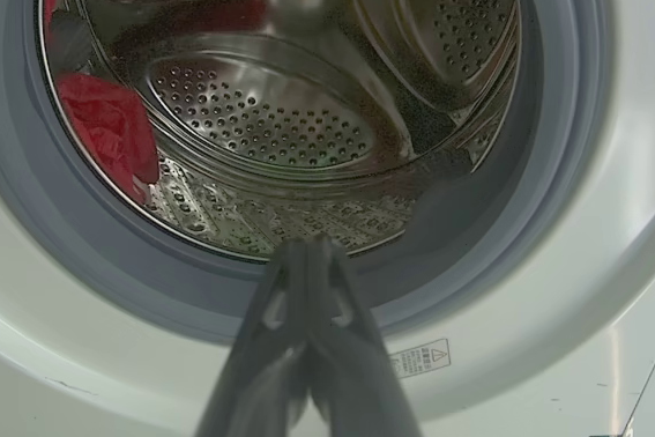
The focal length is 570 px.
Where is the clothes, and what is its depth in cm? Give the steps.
Location: (108, 126)
Edge pixels: (87, 74), (147, 194)
Size in the image = sqrt((147 - 87)^2 + (194 - 74)^2) = 134 px
Real size: about 12.7 cm
Distance = focal length * real size / size in the image = 570 * 12.7 / 134 = 54.0 cm
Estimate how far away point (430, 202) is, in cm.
40.9
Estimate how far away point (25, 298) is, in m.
0.384
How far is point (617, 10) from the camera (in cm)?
27.3
